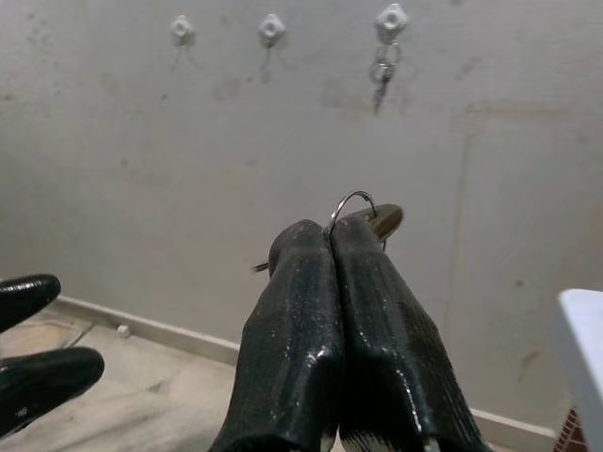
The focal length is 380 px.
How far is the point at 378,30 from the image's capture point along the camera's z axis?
0.698m

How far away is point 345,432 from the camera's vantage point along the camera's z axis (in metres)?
0.064

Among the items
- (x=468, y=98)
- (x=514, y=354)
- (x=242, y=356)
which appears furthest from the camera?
(x=514, y=354)

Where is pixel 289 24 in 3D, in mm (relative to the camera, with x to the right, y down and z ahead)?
(-21, -392, 760)

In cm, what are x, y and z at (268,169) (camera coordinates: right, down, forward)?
(-7.6, -11.9, 89.3)

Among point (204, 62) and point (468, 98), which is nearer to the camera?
point (468, 98)

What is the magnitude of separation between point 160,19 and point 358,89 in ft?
1.572

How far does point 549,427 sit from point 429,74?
847 millimetres

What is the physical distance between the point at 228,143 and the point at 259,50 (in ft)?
0.724

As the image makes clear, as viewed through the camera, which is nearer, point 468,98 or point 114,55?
point 468,98

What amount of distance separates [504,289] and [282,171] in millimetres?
553

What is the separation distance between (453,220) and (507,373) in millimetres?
394

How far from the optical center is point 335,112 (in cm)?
79.1

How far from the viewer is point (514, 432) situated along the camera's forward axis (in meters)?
0.909

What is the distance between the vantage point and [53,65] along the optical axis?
993mm

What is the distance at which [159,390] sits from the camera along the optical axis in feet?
3.671

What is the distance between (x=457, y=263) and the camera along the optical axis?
0.827 meters

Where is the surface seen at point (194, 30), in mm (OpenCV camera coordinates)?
(-233, -417, 835)

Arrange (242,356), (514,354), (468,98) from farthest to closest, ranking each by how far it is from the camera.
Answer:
(514,354)
(468,98)
(242,356)

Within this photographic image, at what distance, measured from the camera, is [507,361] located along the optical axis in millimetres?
863

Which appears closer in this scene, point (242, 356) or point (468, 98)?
point (242, 356)

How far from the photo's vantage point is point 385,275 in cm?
6.8

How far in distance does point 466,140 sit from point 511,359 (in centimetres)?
51.3
